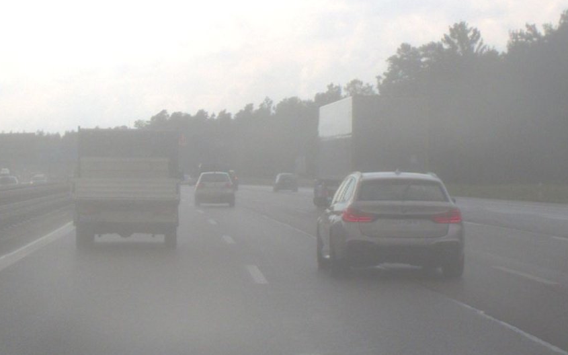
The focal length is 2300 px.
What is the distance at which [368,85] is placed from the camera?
247 feet

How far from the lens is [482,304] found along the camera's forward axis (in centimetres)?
3006

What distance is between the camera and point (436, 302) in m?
30.1

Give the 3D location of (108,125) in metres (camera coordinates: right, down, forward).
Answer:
(-3.43, -1.01, 44.90)

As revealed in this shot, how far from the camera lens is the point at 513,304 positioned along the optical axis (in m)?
30.0

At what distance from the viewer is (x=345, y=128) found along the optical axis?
2970 inches

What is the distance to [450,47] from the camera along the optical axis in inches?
2969

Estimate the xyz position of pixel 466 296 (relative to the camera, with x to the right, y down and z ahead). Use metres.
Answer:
(2.37, 1.54, 30.09)

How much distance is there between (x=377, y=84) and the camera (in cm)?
7546

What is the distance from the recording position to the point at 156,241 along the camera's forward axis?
42572mm

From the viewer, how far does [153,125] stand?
4493cm

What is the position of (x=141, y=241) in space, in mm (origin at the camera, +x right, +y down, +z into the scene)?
(-2636, 1173, 42556)
